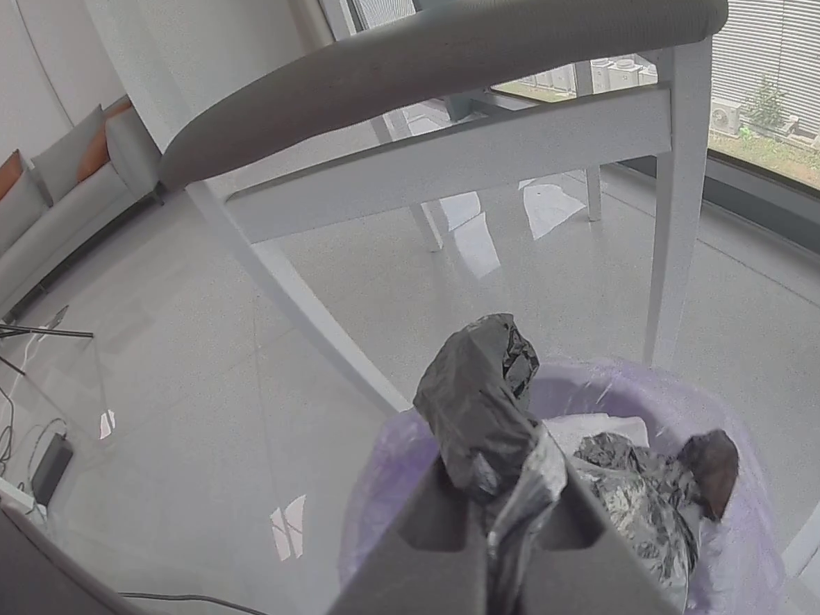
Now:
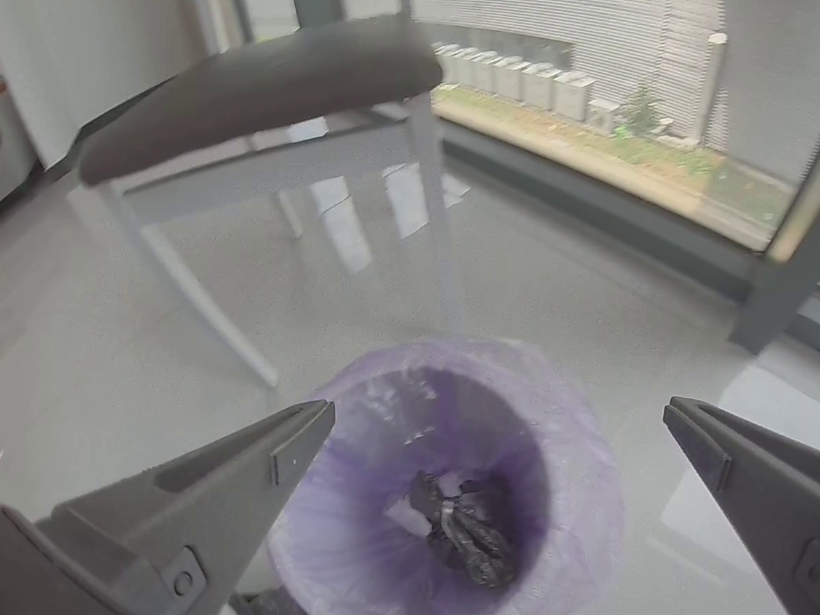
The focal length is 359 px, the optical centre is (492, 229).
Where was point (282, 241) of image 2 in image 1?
[426, 247]
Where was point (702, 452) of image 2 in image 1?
on the gripper
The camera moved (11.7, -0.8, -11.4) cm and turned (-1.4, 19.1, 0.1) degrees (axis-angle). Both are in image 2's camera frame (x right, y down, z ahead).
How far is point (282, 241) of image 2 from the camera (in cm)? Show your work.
In image 1: (426, 247)
Lens distortion: too large to triangulate
Depth by eye ≈ 75.1 cm
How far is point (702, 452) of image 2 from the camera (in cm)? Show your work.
In image 1: it moves with the camera, so can't triangulate
Depth by eye ≈ 7.0 cm
